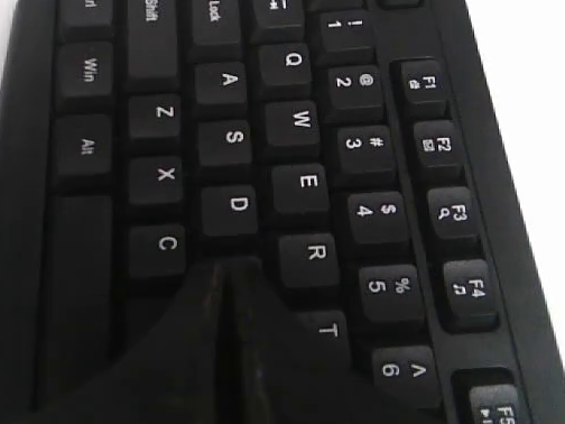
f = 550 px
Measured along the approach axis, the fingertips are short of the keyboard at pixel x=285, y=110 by 4.9 centimeters.
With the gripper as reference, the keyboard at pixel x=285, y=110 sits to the right.
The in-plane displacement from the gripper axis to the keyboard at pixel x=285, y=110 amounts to 1.7 centimeters to the right and 3.7 centimeters up.
